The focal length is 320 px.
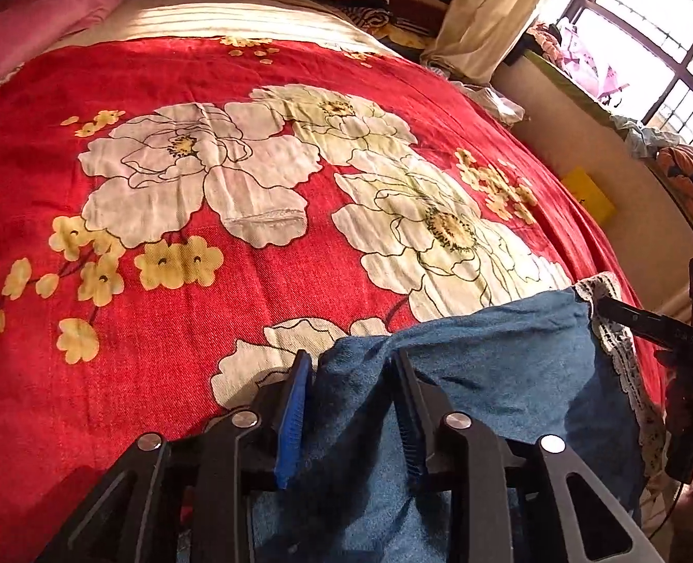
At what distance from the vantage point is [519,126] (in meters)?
1.384

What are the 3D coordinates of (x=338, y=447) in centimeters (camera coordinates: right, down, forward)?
(-0.3, 5.9, 10.2)

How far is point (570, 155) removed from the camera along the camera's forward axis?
120.0 centimetres

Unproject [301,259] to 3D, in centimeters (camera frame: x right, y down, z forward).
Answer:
(-2.2, -1.1, 15.9)

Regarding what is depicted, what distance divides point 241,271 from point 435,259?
4.61 inches

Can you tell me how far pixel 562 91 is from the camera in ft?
3.741

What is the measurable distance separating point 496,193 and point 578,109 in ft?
4.911

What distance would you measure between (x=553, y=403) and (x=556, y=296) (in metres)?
0.089

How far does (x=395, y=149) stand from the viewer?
10.23 inches

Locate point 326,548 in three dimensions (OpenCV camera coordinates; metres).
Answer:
(-0.007, 0.091, 0.080)

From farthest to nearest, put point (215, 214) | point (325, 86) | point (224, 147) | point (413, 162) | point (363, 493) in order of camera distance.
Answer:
point (325, 86), point (413, 162), point (224, 147), point (215, 214), point (363, 493)

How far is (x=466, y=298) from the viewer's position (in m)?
0.183

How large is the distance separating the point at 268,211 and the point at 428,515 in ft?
0.542

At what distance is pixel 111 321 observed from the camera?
107 mm

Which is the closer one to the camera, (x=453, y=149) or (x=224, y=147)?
(x=224, y=147)

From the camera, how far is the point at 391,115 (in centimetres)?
29.6

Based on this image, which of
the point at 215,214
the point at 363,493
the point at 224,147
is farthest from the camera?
the point at 224,147

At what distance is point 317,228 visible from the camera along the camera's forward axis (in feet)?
0.571

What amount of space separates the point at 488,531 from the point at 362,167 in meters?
0.224

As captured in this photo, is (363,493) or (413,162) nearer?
(363,493)

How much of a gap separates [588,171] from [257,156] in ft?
5.278

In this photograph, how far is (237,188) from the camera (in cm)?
17.0

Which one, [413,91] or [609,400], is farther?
[413,91]
